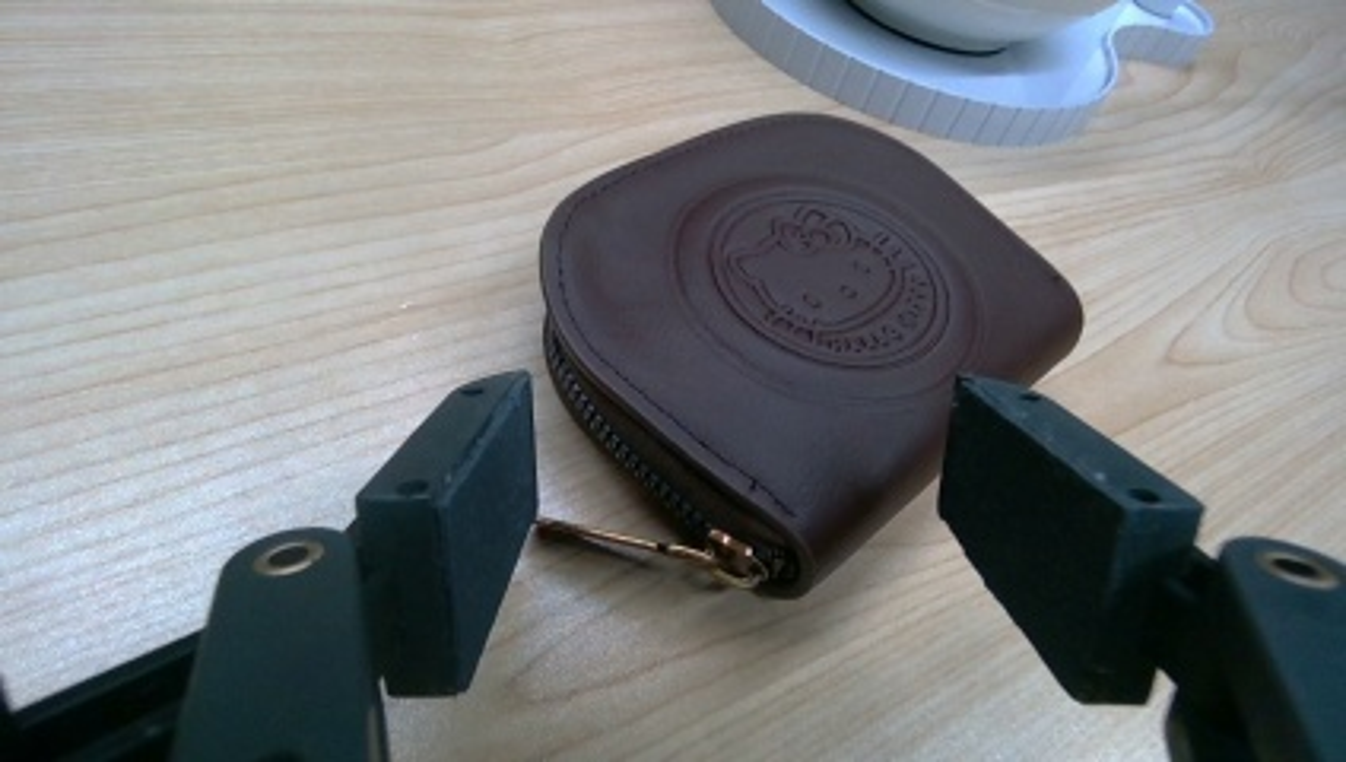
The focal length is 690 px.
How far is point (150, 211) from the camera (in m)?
0.145
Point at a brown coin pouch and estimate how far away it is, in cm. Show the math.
Position in the image: (782, 274)
Endpoints: (641, 159), (934, 471)
Size in pixels = √((934 - 641)² + (471 - 159)²) = 428 px
Actual size ≈ 8.6 cm
Depth = focal length · actual size / size in pixels = 690 · 8.6 / 428 = 13.9 cm
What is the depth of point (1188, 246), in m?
0.227
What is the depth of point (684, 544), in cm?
12.4
